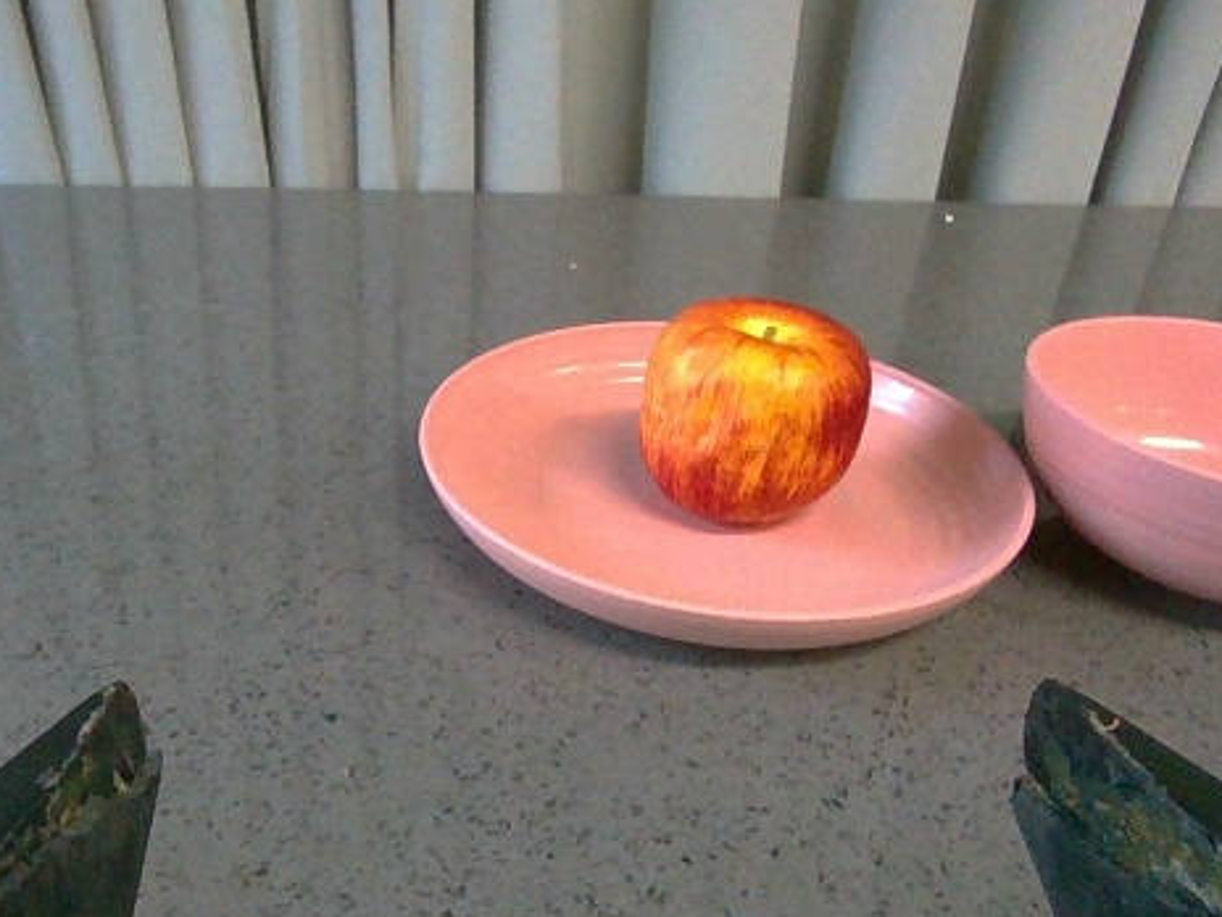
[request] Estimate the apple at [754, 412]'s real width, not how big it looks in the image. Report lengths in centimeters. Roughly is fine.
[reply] My estimate is 7 cm.
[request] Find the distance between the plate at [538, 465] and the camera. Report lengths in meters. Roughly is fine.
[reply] Maybe 0.37 m.
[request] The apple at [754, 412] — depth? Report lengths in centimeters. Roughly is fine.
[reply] Roughly 30 cm from the viewpoint.
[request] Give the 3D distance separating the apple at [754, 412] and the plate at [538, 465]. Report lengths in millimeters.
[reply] My estimate is 91 mm.
